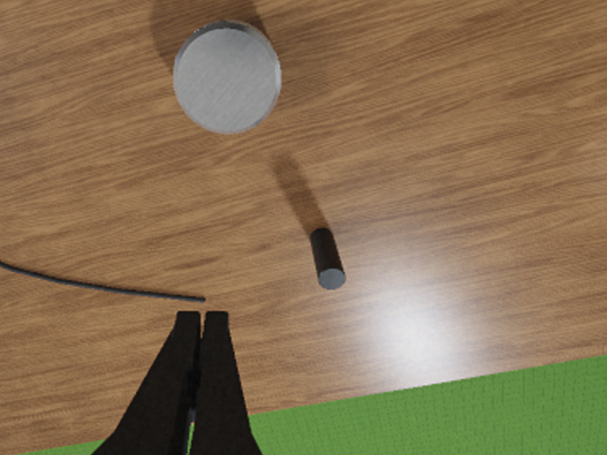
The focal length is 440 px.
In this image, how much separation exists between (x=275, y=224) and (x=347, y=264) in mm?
90

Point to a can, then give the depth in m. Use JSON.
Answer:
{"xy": [227, 76], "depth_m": 0.329}

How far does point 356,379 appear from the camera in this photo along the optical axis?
559mm

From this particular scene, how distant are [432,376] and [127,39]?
1.653 feet

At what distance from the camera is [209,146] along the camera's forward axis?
0.390 metres

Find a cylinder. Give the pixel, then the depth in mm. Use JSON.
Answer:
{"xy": [327, 259], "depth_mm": 395}

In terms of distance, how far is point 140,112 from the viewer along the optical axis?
368 mm

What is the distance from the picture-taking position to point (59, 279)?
1.450ft

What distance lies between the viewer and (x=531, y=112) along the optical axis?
40.7 cm

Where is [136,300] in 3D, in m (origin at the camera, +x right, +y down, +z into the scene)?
(-0.188, 0.082, 0.469)

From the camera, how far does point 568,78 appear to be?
396mm

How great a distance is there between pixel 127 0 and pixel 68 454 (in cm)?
198.1

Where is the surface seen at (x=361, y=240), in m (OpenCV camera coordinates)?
(0.056, 0.013, 0.457)

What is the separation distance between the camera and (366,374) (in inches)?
21.87

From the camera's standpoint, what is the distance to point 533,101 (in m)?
0.402
